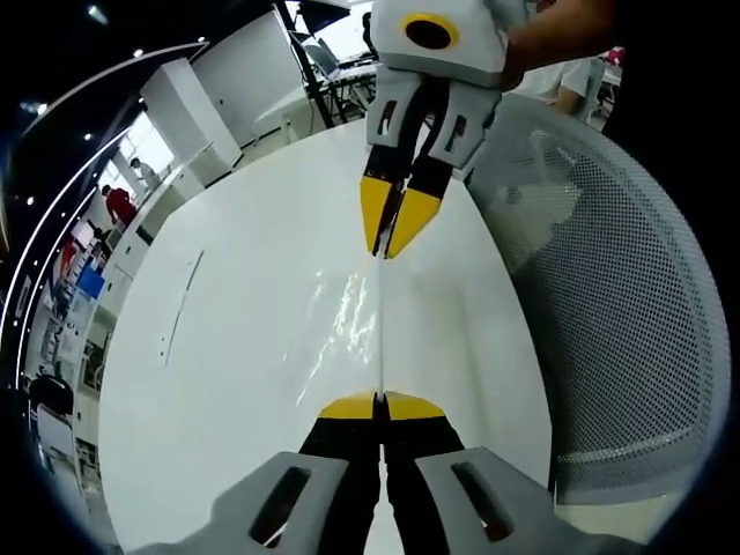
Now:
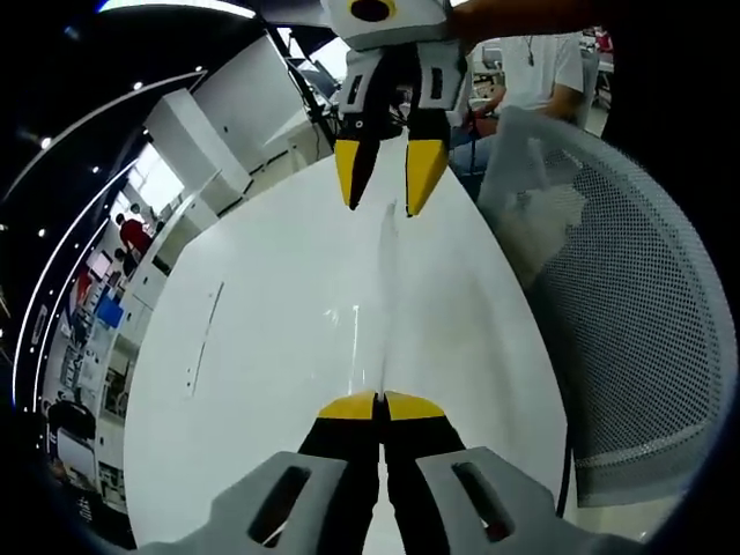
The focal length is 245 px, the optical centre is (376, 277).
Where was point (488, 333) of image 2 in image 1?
[476, 324]
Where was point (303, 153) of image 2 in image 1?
[296, 130]
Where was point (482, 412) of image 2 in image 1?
[466, 405]
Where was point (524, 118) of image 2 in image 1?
[530, 109]
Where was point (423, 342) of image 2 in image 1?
[408, 328]
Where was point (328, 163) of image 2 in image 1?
[322, 140]
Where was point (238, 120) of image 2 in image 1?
[235, 94]
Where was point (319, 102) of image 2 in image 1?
[318, 79]
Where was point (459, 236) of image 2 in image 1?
[452, 223]
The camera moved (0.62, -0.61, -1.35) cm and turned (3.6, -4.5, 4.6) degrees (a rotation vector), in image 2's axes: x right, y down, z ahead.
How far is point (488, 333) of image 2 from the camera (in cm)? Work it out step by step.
In image 1: (476, 324)
Lens distortion: too large to triangulate
Depth ≈ 23.8 cm
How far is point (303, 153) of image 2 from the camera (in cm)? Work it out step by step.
In image 1: (296, 130)
Lens distortion: too large to triangulate
Depth ≈ 231.1 cm
